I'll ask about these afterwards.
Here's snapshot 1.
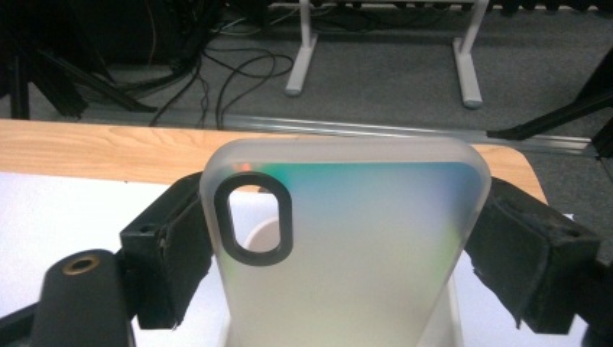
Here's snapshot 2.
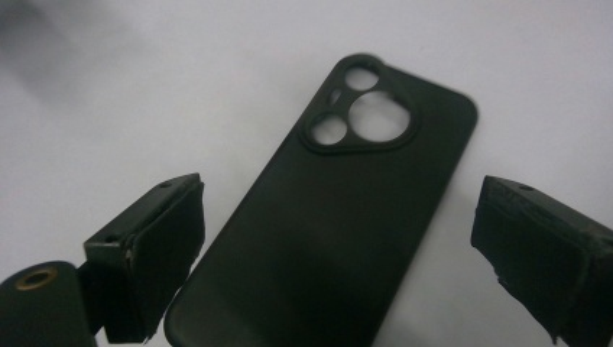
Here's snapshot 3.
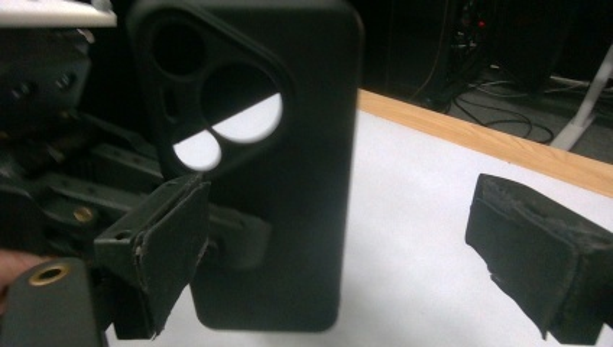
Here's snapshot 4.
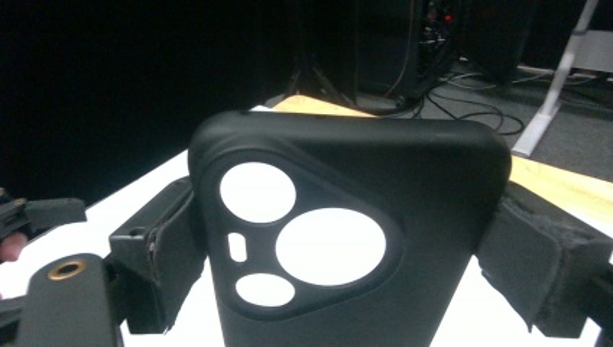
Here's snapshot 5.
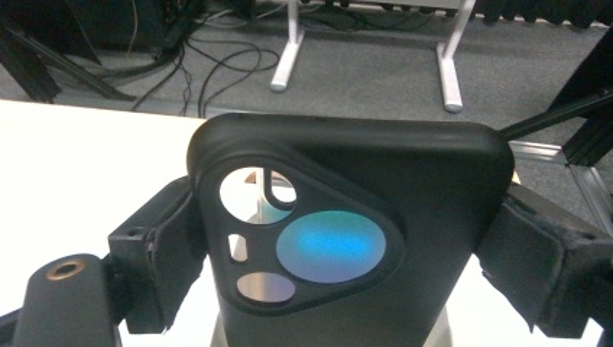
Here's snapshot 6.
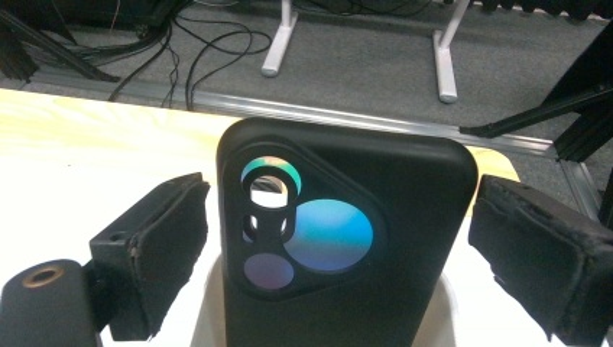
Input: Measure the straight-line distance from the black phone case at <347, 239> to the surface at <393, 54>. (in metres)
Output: 1.552 m.
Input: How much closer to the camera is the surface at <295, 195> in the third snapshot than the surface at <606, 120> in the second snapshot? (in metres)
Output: 0.021 m.
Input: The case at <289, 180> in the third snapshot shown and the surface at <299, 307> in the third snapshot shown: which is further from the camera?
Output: The surface at <299, 307> in the third snapshot shown.
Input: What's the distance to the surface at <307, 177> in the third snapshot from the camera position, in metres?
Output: 0.126 m.
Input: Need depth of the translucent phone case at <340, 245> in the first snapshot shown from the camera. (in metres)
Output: 0.078 m.
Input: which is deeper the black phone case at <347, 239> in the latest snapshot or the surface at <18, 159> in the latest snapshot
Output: The surface at <18, 159> in the latest snapshot.
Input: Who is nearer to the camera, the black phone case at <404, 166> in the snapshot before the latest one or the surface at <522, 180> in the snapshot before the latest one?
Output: The black phone case at <404, 166> in the snapshot before the latest one.
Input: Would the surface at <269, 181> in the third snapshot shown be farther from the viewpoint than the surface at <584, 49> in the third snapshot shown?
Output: No.
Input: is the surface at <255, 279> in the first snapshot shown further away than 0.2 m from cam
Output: No.
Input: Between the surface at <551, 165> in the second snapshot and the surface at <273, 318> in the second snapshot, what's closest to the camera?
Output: The surface at <273, 318> in the second snapshot.
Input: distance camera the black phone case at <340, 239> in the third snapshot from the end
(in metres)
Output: 0.081 m.
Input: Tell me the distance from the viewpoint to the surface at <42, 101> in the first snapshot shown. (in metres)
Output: 1.420 m.
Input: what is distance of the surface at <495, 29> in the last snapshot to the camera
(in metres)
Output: 1.637 m.
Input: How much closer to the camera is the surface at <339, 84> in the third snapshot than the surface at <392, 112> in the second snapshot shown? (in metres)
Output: 0.047 m.
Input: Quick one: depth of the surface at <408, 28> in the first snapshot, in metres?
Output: 1.688 m.
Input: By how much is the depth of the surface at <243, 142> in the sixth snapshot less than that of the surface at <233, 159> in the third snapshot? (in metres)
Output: 0.048 m.
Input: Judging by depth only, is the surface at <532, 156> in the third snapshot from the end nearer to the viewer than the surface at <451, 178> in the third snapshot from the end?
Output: No.
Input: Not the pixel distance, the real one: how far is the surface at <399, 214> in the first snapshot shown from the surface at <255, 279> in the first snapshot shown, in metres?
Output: 0.041 m.
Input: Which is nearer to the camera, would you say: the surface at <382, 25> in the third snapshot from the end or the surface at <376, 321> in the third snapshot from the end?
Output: The surface at <376, 321> in the third snapshot from the end.
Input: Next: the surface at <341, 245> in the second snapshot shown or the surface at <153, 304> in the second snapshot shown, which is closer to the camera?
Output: The surface at <153, 304> in the second snapshot shown.
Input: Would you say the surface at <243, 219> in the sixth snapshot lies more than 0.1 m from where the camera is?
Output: No.
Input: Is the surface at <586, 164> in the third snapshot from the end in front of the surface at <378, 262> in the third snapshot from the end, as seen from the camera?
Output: No.
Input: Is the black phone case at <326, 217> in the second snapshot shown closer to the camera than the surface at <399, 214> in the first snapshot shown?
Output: No.
